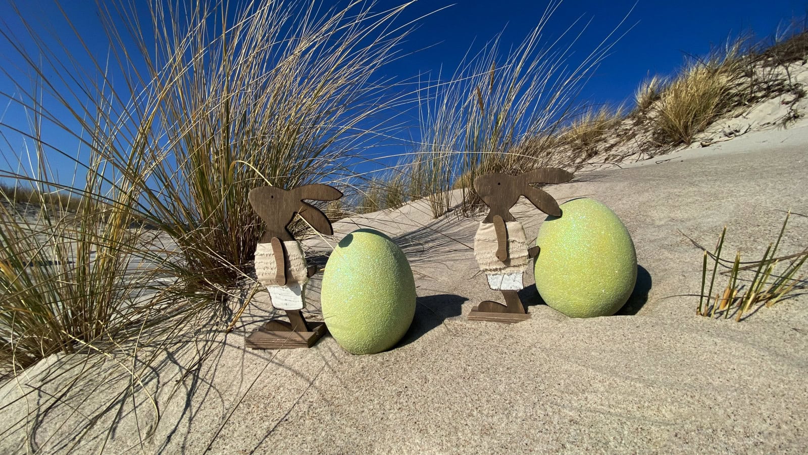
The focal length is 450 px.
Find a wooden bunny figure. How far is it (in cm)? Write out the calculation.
Position in the image: (288, 262)
Edges: (283, 347), (293, 188)
Size in the image = √((293 − 283)² + (347 − 188)²) = 159 px
Physical size ≈ 18.0 cm
Distance from the camera = focal length × physical size ÷ size in the image = 450 × 18.0 ÷ 159 = 50.9 cm
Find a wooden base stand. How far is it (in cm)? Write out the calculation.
Position in the image: (286, 333)
Edges: (244, 340), (326, 328)
Size in the image = √((326 − 244)² + (340 − 328)²) = 83 px
Physical size ≈ 9.6 cm
Distance from the camera = focal length × physical size ÷ size in the image = 450 × 9.6 ÷ 83 = 52.0 cm
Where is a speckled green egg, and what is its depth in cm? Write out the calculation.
Position in the image: (367, 292)
Edges: (367, 229), (367, 352)
Size in the image = 352 − 229 = 123 px
Physical size ≈ 13.0 cm
Distance from the camera = focal length × physical size ÷ size in the image = 450 × 13.0 ÷ 123 = 47.6 cm
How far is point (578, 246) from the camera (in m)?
0.487
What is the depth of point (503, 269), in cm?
52.5
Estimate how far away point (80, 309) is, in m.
0.560
